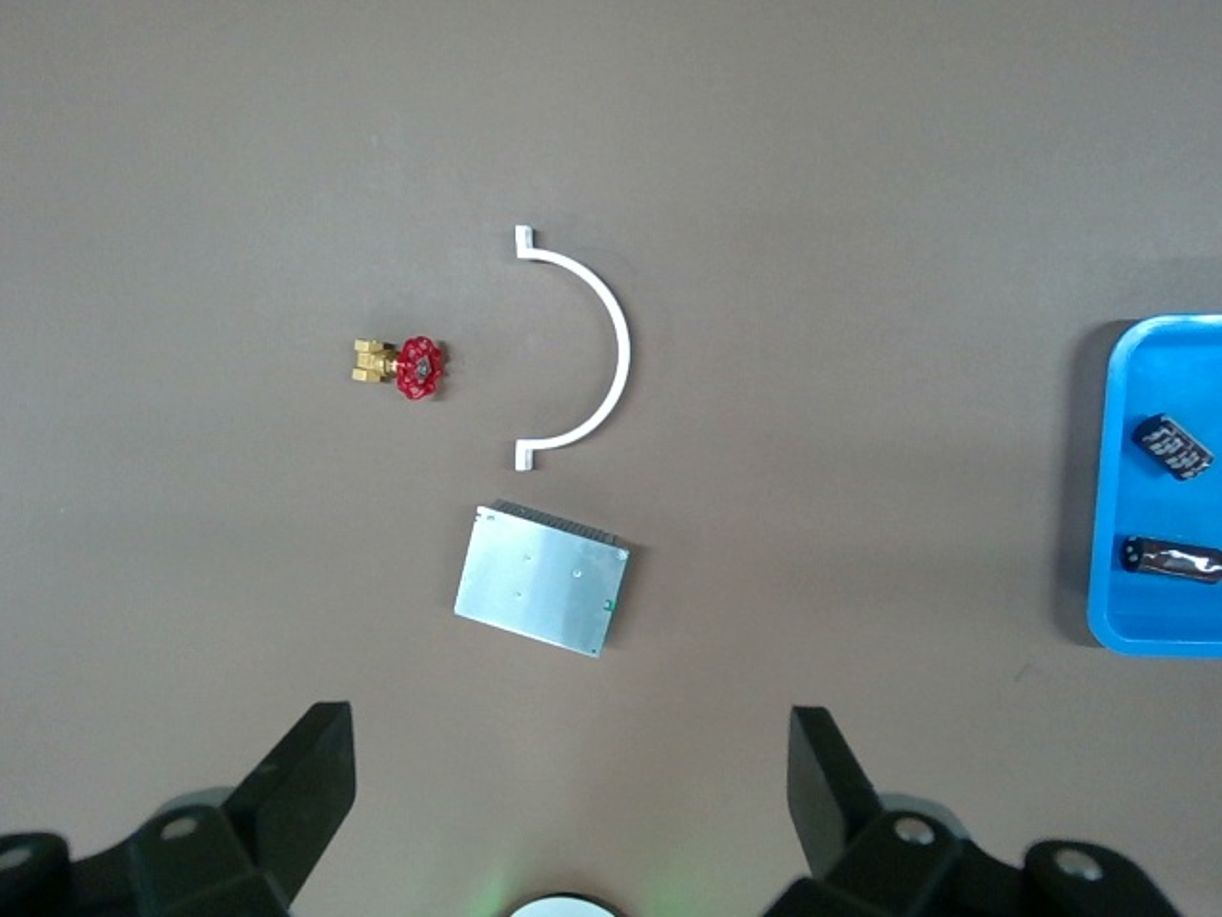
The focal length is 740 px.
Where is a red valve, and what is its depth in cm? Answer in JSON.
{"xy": [422, 362], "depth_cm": 60.4}
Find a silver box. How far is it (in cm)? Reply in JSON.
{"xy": [541, 574], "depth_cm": 61.5}
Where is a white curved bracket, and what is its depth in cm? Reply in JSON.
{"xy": [524, 453], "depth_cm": 61.8}
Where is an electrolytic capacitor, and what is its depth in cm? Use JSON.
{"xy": [1142, 554], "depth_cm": 56.7}
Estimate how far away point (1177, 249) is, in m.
0.555
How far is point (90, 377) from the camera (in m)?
0.673
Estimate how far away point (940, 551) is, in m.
0.610
